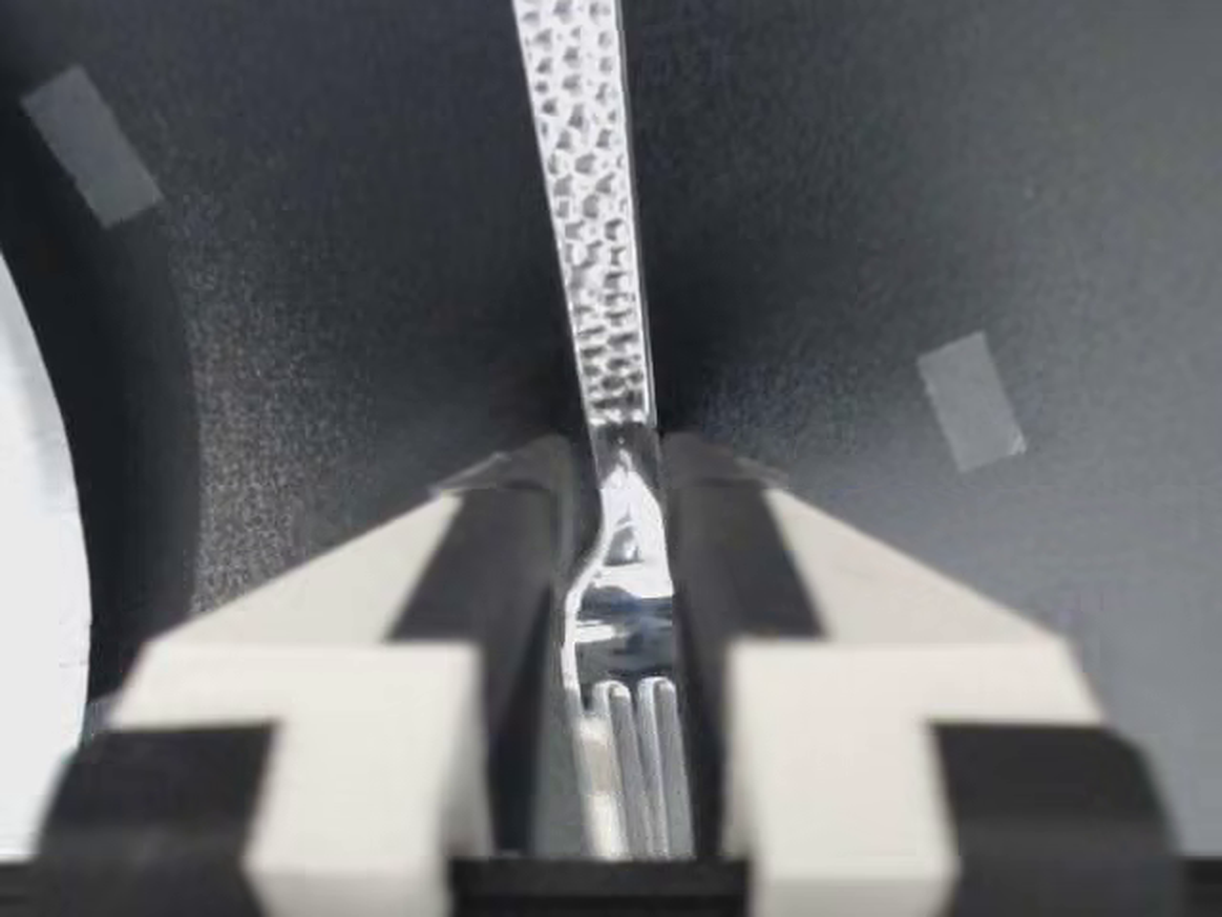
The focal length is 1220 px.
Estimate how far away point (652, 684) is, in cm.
16.5
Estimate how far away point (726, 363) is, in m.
0.163
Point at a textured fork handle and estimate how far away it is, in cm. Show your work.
Position in the image: (569, 39)
Opposite edges: (552, 219), (633, 207)
Span in pixels = sqrt((633 - 552)^2 + (219 - 207)^2) = 82 px
Real span ≈ 1.0 cm
Depth = focal length * real span / span in pixels = 1220 * 1.0 / 82 = 14.9 cm
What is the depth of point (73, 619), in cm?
17.0
